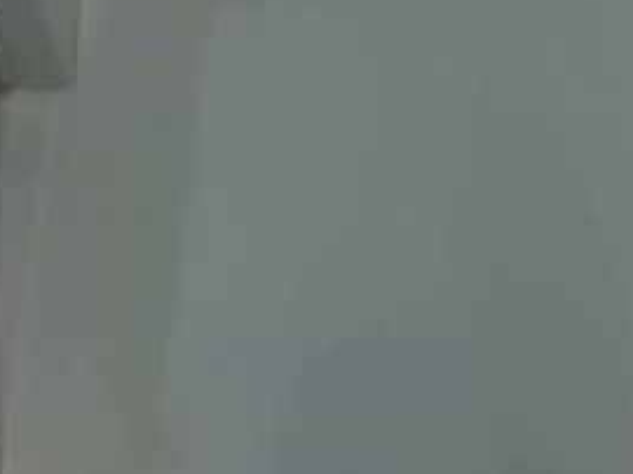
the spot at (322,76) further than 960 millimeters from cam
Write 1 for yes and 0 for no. 0
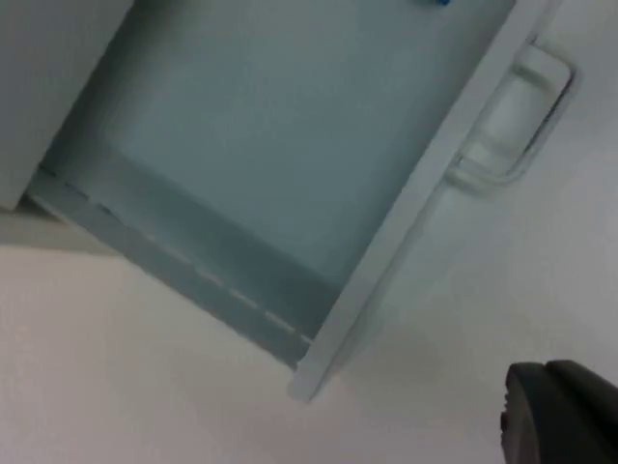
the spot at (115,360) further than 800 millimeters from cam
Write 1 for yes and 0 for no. 0
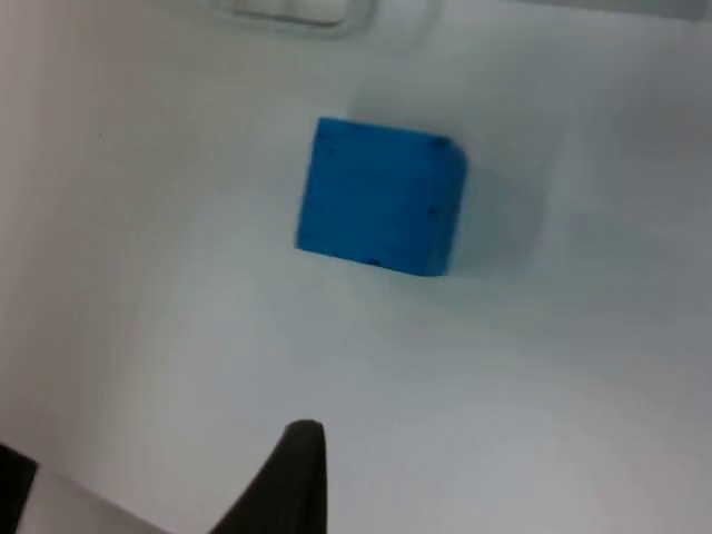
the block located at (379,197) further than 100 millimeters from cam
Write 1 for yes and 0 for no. 1
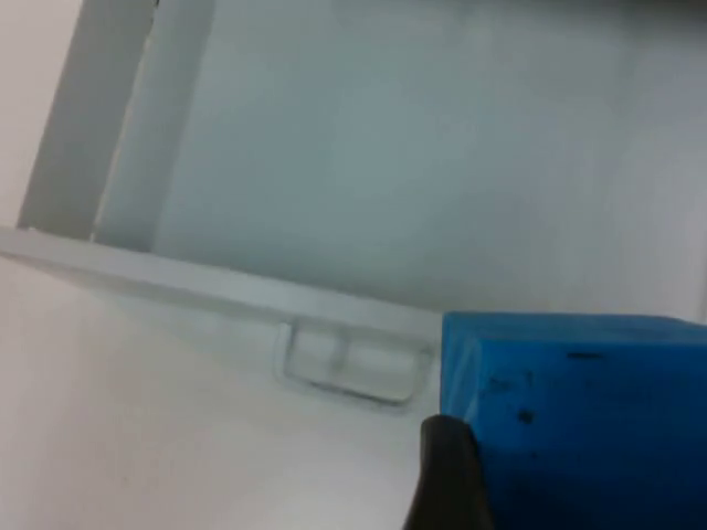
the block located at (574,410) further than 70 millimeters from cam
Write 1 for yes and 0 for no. 1
